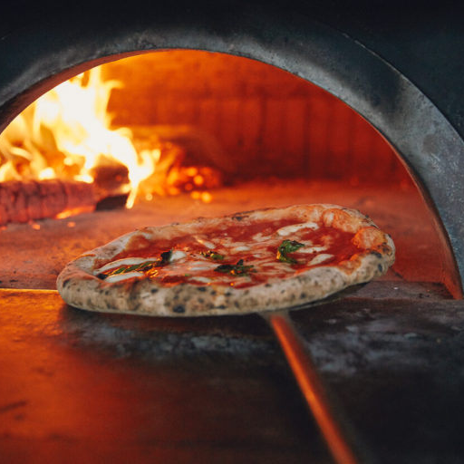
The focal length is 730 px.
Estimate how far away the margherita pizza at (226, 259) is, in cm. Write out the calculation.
Endpoints: (56, 287), (394, 244)
Real size ≈ 32.4 cm
Size in pixels = √((394 - 56)² + (287 - 244)²) = 341 px
Distance = focal length × real size / size in pixels = 730 × 32.4 / 341 = 69.4 cm
